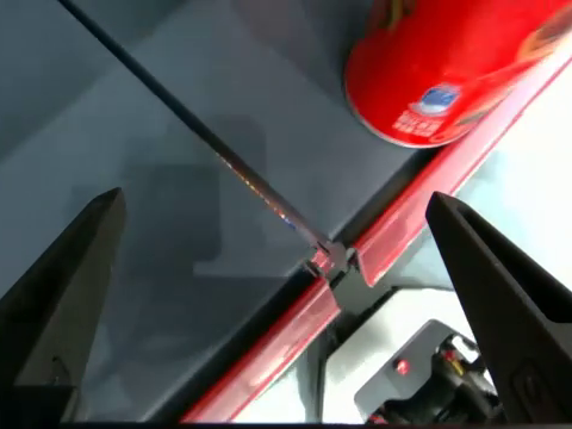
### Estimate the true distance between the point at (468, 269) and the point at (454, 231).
Roughly 1.3 centimetres

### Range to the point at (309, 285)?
Roughly 17.6 centimetres

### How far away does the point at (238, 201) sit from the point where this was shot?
Roughly 17.8 centimetres

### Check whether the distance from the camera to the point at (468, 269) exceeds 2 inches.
Yes

